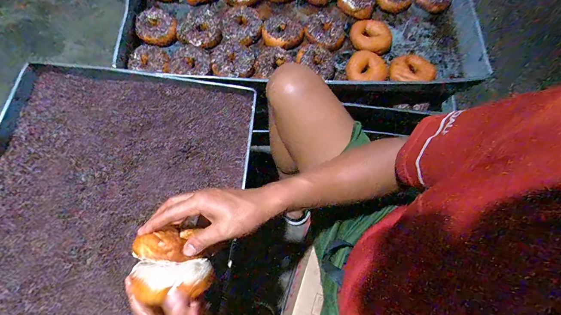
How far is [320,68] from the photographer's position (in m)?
0.651

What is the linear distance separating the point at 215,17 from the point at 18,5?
1.231m

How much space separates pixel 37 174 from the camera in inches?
20.42

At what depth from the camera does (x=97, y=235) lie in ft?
1.595

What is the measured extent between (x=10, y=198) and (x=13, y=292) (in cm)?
16.0

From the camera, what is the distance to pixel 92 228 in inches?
19.31

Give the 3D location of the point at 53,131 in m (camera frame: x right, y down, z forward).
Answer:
(-0.443, -0.052, 0.547)

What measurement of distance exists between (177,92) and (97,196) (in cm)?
24.8

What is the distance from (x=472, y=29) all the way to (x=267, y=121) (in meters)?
0.596

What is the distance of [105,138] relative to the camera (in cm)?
55.0

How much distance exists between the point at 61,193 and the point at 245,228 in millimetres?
401

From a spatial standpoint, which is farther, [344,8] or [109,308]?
[344,8]

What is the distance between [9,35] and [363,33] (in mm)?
1564

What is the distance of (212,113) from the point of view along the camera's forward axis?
56.6 centimetres

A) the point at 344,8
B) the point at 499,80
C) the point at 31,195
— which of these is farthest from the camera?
the point at 344,8

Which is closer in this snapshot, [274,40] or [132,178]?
[132,178]

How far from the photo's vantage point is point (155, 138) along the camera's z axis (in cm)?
55.8

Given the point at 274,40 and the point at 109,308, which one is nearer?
the point at 109,308

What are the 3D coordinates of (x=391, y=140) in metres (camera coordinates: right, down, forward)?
(0.170, -0.025, 0.430)

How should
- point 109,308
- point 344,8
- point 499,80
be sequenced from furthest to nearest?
point 344,8 → point 499,80 → point 109,308

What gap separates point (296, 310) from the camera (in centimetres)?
63.1

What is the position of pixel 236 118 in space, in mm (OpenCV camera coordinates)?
(-87, -78, 557)

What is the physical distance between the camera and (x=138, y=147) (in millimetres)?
550
